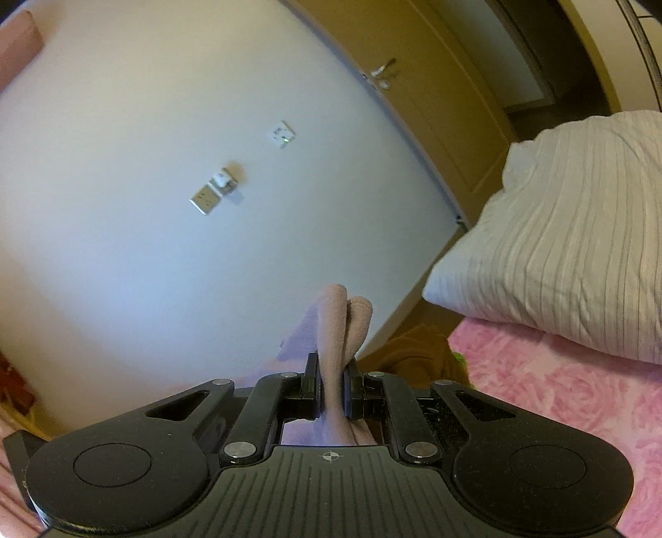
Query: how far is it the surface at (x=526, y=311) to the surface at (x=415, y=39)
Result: About 152.1cm
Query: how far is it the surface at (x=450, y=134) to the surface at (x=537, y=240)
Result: About 121.2cm
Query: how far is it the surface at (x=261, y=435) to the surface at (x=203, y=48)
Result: About 135.1cm
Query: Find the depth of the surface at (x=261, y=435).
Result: About 6.0cm
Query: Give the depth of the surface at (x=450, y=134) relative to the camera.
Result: About 132.3cm
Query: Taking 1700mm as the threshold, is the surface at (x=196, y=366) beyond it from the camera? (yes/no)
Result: No
